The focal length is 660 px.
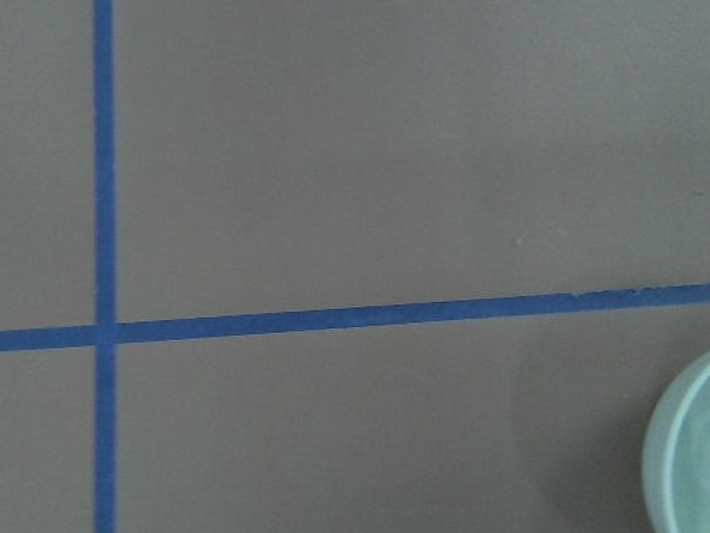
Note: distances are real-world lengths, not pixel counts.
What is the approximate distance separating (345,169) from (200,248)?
8.4cm

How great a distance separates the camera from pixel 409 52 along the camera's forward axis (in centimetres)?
34.5

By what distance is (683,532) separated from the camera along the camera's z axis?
331 millimetres

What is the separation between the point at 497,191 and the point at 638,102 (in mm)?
92

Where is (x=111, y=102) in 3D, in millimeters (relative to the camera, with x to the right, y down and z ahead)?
(-123, -83, 325)

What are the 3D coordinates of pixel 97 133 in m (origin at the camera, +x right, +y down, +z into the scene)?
(-0.130, -0.067, 0.323)

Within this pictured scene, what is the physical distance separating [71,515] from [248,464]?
3.37 inches

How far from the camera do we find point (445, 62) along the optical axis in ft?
1.14

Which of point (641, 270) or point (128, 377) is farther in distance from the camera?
point (641, 270)

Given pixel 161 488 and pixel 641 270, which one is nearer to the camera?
pixel 161 488

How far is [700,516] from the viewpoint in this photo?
0.33 metres

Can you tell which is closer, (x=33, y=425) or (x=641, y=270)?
(x=33, y=425)

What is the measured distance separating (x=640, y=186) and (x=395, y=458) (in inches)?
7.47

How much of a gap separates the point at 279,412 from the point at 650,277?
0.661ft

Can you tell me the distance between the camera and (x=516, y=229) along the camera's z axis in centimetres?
34.1

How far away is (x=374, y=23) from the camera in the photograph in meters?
0.34

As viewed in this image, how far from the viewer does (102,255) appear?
31.8 cm

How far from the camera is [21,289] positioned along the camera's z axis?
0.31 metres

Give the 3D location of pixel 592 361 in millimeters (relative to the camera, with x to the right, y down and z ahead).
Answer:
(120, 48, 339)

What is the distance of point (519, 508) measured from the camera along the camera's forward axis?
0.33 metres

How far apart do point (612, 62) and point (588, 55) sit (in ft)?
0.04
